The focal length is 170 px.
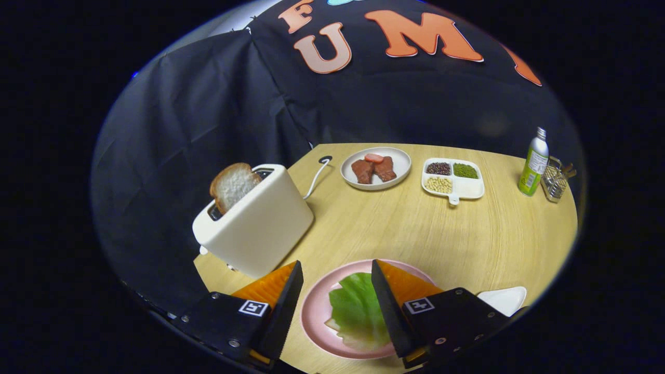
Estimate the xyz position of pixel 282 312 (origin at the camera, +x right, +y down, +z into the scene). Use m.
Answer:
(-0.030, 0.075, 0.067)

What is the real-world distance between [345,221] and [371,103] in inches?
23.14

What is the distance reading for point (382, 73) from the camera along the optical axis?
0.48 metres

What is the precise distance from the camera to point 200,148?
61.2cm

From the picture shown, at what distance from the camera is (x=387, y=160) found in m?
0.48

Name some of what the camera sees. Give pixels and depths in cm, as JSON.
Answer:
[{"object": "bread slice", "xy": [233, 186], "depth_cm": 25.6}, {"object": "leafy greens", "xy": [358, 311], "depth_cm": 18.8}, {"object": "toaster", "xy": [257, 223], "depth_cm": 26.0}]

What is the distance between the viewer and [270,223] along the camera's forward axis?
283mm

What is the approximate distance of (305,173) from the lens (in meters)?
0.62

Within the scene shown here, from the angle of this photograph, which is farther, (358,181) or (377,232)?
(358,181)

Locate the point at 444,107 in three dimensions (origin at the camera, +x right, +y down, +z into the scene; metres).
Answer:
(0.385, -0.354, 0.448)

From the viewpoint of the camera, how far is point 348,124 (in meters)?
0.81

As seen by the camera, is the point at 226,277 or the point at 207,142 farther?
the point at 207,142

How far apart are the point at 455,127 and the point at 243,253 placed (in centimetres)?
75.6

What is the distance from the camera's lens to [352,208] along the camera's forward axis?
40.0 cm

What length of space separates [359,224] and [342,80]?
699 mm

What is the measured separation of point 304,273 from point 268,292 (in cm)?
23.4

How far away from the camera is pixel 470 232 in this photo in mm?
240

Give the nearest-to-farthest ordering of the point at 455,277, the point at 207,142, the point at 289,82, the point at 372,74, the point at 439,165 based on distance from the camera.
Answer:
the point at 455,277, the point at 439,165, the point at 372,74, the point at 207,142, the point at 289,82
